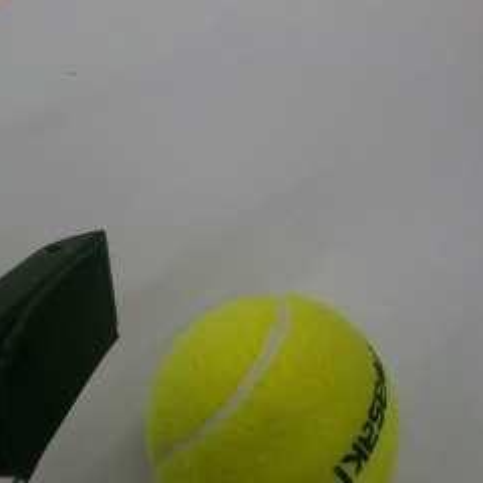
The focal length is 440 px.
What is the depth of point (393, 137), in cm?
22.3
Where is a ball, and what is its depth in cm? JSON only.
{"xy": [274, 393], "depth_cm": 9.1}
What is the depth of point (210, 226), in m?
0.177
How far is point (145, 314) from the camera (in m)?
0.156
